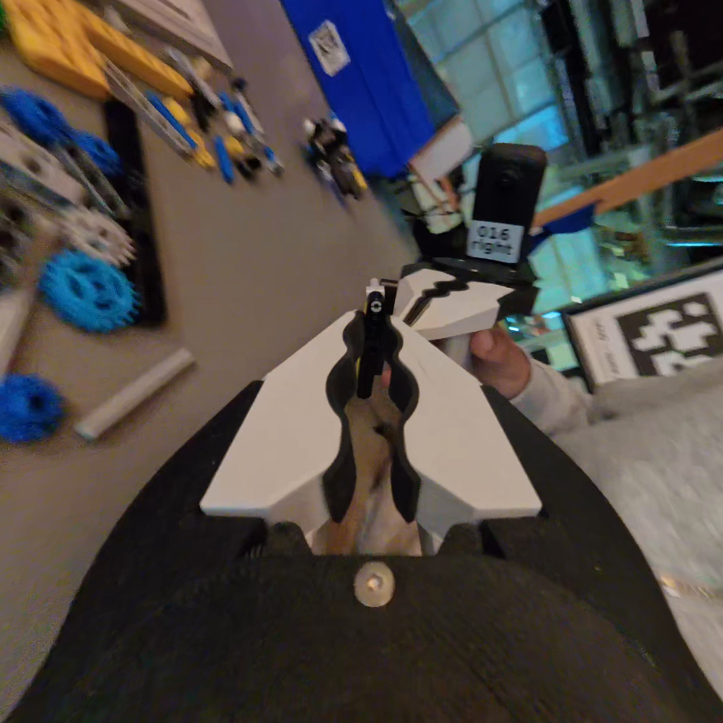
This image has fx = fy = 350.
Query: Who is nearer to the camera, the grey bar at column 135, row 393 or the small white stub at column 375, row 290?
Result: It's the grey bar.
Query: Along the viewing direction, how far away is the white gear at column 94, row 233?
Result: About 10.3 centimeters from the camera.
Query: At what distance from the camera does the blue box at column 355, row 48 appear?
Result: Roughly 38.1 centimeters.
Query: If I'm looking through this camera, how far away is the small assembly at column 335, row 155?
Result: About 30.9 centimeters.
